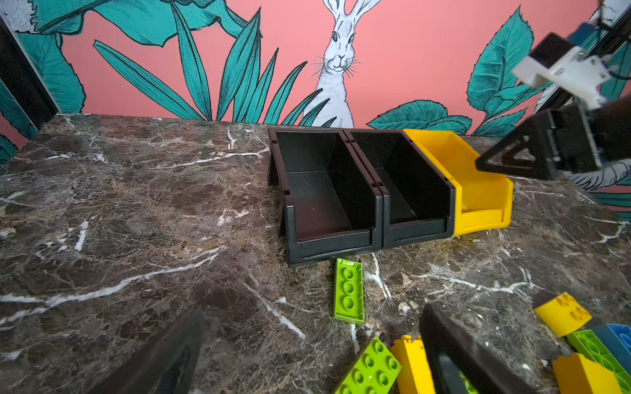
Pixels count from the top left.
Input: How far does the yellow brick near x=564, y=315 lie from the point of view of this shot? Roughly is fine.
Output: 27 centimetres or so.
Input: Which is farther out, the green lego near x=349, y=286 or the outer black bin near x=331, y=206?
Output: The farther one is the outer black bin.
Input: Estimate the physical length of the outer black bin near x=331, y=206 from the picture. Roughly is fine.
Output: Estimated 18 centimetres.
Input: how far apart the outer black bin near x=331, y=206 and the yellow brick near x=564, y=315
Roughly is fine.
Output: Straight line: 31 centimetres.
